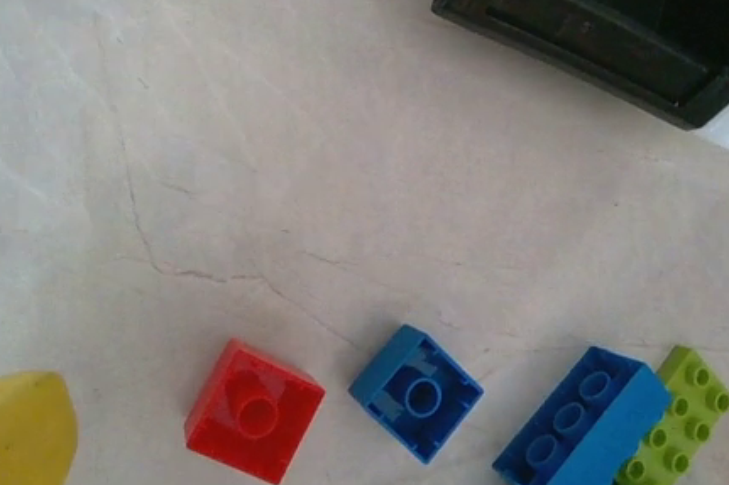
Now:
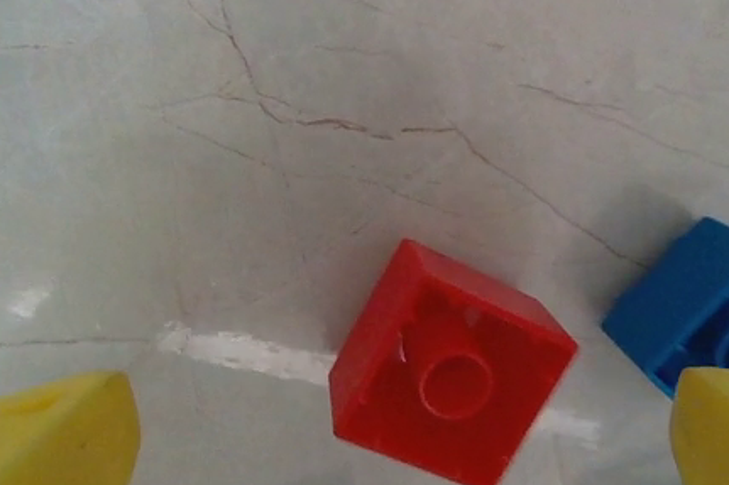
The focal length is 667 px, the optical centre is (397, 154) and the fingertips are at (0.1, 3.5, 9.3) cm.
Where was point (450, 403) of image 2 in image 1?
[254, 428]
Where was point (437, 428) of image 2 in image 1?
[246, 444]
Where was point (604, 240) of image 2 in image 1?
[351, 340]
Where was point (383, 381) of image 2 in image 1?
[216, 415]
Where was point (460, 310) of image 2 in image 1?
[260, 373]
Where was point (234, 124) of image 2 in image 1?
[135, 275]
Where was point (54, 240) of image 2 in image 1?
[21, 346]
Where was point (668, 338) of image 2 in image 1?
[376, 387]
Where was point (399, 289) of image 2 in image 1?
[226, 363]
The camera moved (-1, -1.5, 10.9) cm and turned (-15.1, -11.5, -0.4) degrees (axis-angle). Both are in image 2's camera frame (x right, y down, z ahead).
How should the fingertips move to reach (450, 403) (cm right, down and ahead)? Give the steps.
Same point in image 1: (254, 428)
Lens distortion: small
Without the rotation = (254, 428) rotated by (15.1, 11.5, 0.4) degrees = (394, 234)
Disparity in y = 234 - 403 = -169 px
Pixels from centre = 234 - 154 = 80 px
Depth = (focal length * move down - pixels from centre * move ahead) / disparity = (667 * (-1.5) - 80 * 10.9) / (-169) = (-1000.5 - 872) / (-169) = -1872.5 / (-169) = 11.1 cm
Right of the camera = (x - centre x) * depth / focal length = (450 - 397) * 11.1 / 667 = 0.9 cm
Down from the camera = (y - centre y) * depth / focal length = (403 - 154) * 11.1 / 667 = 4.1 cm
Offset = (right, down, depth) - fingertips = (0.9, 4.1, 11.1) - (0.1, 3.5, 9.3) = (0.8, 0.6, 1.8) cm
Is that point where the fingertips would close? maybe
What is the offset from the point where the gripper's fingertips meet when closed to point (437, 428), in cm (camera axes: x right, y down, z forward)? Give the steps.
Same point in image 1: (246, 444)
Lens distortion: small
Without the rotation = (246, 444) rotated by (15.1, 11.5, 0.4) degrees = (388, 247)
Disparity in y = 247 - 428 = -181 px
Pixels from centre = 247 - 154 = 93 px
Depth = (focal length * move down - pixels from centre * move ahead) / disparity = (667 * (-1.5) - 93 * 10.9) / (-181) = (-1000.5 - 1013.7) / (-181) = -2014.2 / (-181) = 11.1 cm
Right of the camera = (x - centre x) * depth / focal length = (437 - 397) * 11.1 / 667 = 0.7 cm
Down from the camera = (y - centre y) * depth / focal length = (428 - 154) * 11.1 / 667 = 4.6 cm
Offset = (right, down, depth) - fingertips = (0.7, 4.6, 11.1) - (0.1, 3.5, 9.3) = (0.6, 1.1, 1.8) cm
Is that point where the fingertips would close? maybe
